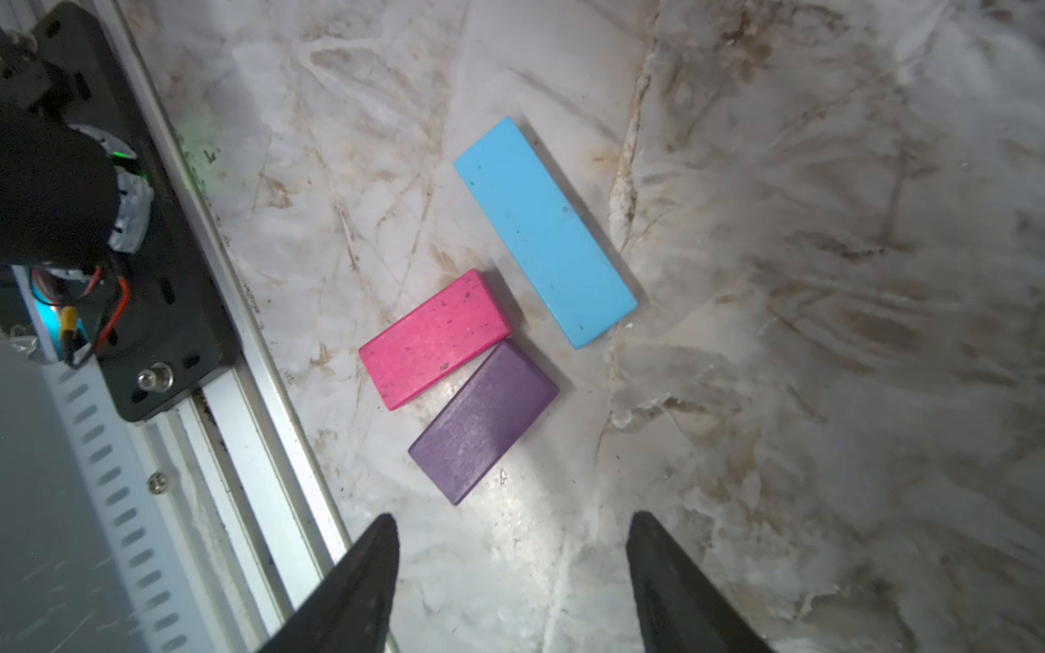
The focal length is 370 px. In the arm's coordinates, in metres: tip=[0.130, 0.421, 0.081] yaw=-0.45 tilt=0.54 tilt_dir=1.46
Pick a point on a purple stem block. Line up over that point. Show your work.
Purple stem block: pixel (506, 395)
Where the gripper would land: (545, 459)
Offset right in the picture: about -0.014 m
Offset up in the picture: about 0.027 m
Picture right, in the arm's axes = (cos(yaw), sin(yaw)) = (cos(-0.45), sin(-0.45)) = (0.900, -0.435)
Picture up, in the arm's axes = (-sin(yaw), cos(yaw)) = (0.435, 0.900)
Move = offset right * picture right + offset up * picture up = -0.014 * (0.900, -0.435) + 0.027 * (0.435, 0.900) = (-0.001, 0.030) m
Target = tip + move = (0.130, 0.421) + (-0.001, 0.030) = (0.129, 0.451) m
Length of the move = sqrt((-0.001)^2 + 0.030^2) = 0.030 m
Already lined up (within 0.02 m)? 0.030 >= 0.02, so no
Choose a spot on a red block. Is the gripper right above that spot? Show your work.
Red block: pixel (459, 322)
Where the gripper would land: (545, 459)
Offset right in the picture: about -0.033 m
Offset up in the picture: about 0.053 m
Picture right, in the arm's axes = (cos(yaw), sin(yaw)) = (cos(-0.45), sin(-0.45)) = (0.900, -0.435)
Picture up, in the arm's axes = (-sin(yaw), cos(yaw)) = (0.435, 0.900)
Move = offset right * picture right + offset up * picture up = -0.033 * (0.900, -0.435) + 0.053 * (0.435, 0.900) = (-0.007, 0.062) m
Target = tip + move = (0.130, 0.421) + (-0.007, 0.062) = (0.123, 0.483) m
Length of the move = sqrt((-0.007)^2 + 0.062^2) = 0.062 m
Lined up (within 0.02 m)? 0.062 >= 0.02, so no
